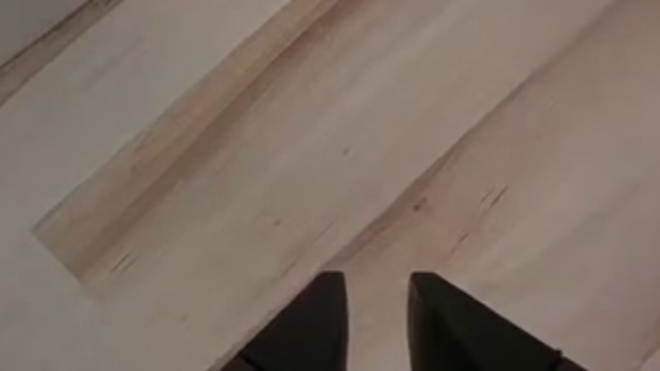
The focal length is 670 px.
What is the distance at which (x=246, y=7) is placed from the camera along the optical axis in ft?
0.905

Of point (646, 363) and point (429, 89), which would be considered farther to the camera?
point (646, 363)

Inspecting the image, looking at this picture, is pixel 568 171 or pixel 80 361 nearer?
pixel 80 361

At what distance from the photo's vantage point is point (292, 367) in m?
0.071

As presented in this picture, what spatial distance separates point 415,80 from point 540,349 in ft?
0.732

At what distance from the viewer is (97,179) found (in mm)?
268

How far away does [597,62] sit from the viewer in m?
0.304

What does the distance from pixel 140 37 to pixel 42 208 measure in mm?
79

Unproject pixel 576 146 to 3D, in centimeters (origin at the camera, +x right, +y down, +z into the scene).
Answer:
(11.2, -1.8, 30.4)

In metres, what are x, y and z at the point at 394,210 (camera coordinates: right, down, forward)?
(0.028, 0.011, 0.290)

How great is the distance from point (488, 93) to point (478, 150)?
26mm

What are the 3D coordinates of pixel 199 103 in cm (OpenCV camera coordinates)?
(-5.4, -3.4, 27.4)

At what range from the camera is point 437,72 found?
0.291 m

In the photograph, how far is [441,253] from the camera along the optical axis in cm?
29.5

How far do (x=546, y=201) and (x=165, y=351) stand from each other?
180 mm

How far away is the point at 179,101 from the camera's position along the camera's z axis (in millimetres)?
272

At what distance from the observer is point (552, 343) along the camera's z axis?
306 millimetres

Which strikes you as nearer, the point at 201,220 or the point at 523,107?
the point at 201,220

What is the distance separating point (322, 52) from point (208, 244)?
0.094 metres

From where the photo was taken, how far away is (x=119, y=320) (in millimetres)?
271

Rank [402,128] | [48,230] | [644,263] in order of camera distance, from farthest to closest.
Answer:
[644,263] → [402,128] → [48,230]

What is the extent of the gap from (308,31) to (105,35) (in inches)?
3.26

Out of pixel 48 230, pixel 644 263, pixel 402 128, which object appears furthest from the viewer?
pixel 644 263
